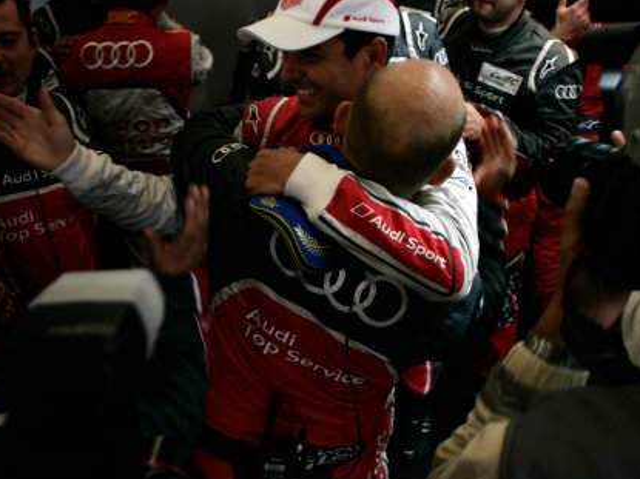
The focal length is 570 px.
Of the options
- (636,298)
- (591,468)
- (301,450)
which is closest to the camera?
(591,468)

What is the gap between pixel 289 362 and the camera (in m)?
1.28

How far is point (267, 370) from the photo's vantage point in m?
1.31

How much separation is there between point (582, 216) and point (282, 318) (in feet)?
2.06

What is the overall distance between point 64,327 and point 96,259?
161 centimetres

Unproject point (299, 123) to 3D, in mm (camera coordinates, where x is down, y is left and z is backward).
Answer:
(-320, 57, -1566)

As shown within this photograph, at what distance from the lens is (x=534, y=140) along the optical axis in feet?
7.69

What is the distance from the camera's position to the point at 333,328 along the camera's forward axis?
1.21m

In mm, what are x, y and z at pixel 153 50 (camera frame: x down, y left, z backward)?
(-767, 675, -2257)

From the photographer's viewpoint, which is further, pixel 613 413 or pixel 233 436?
pixel 233 436

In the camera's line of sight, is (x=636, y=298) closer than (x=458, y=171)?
Yes

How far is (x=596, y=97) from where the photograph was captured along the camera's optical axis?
2708mm

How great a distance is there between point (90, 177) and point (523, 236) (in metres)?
1.83

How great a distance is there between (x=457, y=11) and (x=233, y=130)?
1.77 m

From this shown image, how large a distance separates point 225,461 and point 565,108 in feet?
6.30

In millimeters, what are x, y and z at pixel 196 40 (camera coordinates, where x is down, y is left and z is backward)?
(-871, 542, -2453)

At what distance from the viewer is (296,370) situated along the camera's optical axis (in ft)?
4.23

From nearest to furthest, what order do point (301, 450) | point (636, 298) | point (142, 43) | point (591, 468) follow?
point (591, 468), point (636, 298), point (301, 450), point (142, 43)

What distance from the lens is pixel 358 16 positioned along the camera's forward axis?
145 cm

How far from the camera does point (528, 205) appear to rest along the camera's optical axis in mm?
2473

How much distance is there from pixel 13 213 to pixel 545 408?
4.90ft

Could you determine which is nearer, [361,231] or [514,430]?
[514,430]

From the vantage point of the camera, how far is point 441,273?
1.05 metres
